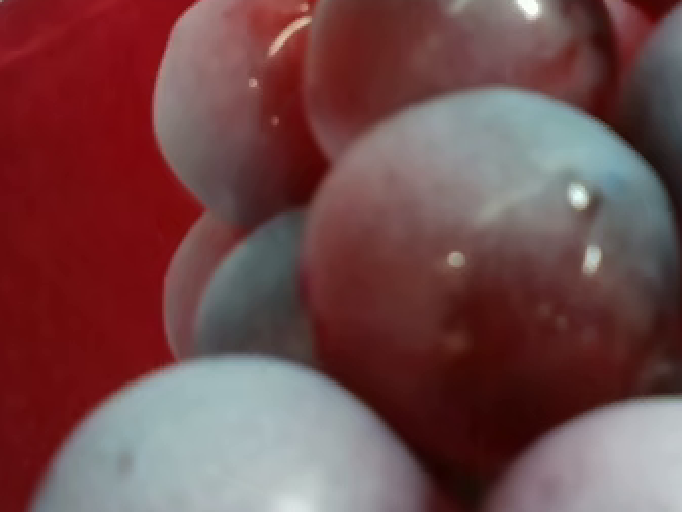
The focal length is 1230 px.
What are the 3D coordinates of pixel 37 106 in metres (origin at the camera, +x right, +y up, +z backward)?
(-0.130, 0.065, -0.538)

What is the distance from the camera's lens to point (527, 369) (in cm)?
8.4

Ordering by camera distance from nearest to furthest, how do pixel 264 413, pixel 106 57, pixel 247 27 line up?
1. pixel 264 413
2. pixel 247 27
3. pixel 106 57

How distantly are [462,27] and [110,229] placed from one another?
412mm

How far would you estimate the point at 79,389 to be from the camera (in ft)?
1.47

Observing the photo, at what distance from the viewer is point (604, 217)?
0.276 feet

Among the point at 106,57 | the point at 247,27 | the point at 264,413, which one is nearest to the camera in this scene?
the point at 264,413

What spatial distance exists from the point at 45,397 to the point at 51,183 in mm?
103

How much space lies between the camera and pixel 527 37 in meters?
0.10

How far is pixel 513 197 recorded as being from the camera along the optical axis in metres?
0.08

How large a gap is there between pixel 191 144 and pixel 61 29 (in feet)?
1.55

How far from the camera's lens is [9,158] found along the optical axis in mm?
518

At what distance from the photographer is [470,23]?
0.10 meters

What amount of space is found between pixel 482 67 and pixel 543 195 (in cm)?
1.6

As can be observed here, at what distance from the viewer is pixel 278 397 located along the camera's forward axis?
0.08 metres

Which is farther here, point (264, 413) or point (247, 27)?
point (247, 27)

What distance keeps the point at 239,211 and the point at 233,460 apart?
4.9cm

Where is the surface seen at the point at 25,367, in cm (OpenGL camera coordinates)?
(-11.2, -3.9, -45.3)

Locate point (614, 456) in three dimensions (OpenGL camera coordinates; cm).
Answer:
(1.6, -1.2, -7.2)

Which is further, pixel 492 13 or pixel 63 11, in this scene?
pixel 63 11

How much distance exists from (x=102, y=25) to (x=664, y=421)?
1.727 feet

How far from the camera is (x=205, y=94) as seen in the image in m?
0.12

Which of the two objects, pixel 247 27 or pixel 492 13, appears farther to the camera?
pixel 247 27
